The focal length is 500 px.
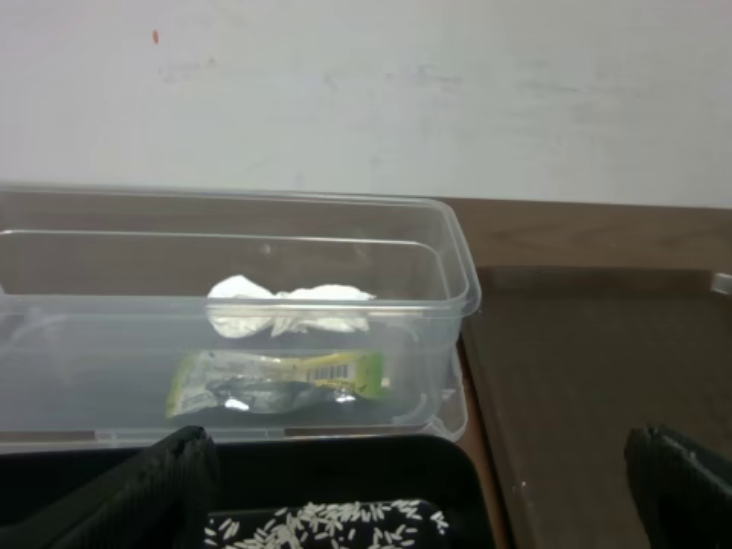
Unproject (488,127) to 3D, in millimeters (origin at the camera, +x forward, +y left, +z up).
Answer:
(569, -144, 173)

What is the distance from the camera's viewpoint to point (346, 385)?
29.3 centimetres

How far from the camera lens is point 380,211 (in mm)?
352

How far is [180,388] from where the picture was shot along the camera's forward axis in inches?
11.39

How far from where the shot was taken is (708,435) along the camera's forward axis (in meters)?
0.291

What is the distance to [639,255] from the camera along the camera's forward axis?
0.498m

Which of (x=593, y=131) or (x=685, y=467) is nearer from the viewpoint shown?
(x=685, y=467)

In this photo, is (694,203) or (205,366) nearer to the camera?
(205,366)

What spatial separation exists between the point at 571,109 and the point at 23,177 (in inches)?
25.30

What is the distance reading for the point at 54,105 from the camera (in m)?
0.574

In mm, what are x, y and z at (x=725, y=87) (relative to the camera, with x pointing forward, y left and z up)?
(535, -421, 220)

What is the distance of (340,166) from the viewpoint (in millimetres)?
598

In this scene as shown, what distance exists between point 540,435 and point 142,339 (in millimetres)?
232

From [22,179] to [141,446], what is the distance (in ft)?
1.562

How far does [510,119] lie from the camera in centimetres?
56.3

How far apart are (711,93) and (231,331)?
600mm

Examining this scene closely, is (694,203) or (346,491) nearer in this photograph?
(346,491)

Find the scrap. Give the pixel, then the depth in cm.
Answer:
(285,305), 25.2 cm

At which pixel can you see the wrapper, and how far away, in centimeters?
[278,380], 29.1 centimeters
